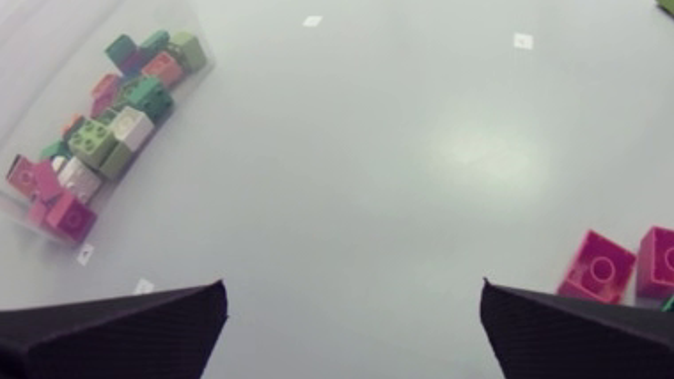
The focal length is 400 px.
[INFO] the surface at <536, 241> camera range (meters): 0.20
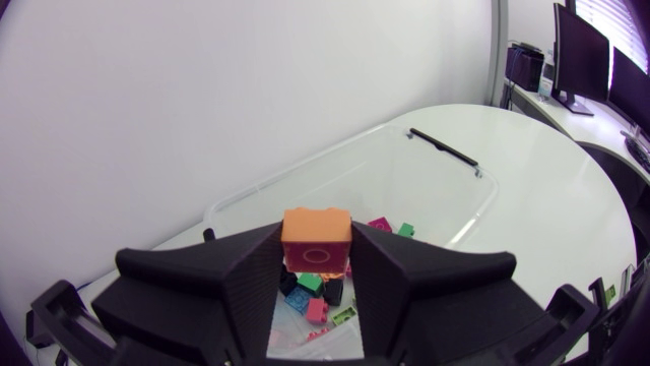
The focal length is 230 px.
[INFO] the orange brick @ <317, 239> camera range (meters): 0.10
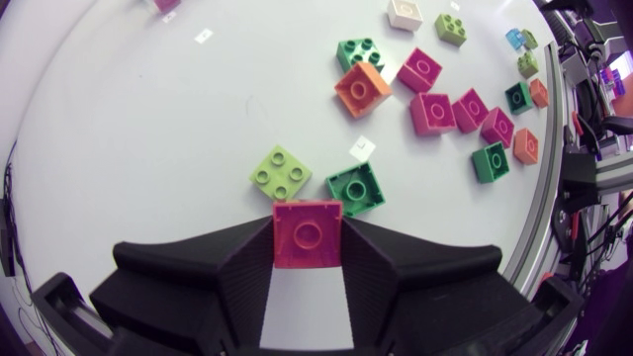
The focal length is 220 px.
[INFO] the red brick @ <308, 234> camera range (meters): 0.10
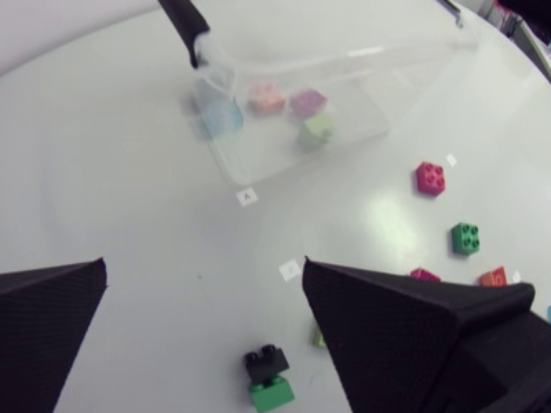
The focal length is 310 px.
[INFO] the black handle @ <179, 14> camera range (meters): 0.16
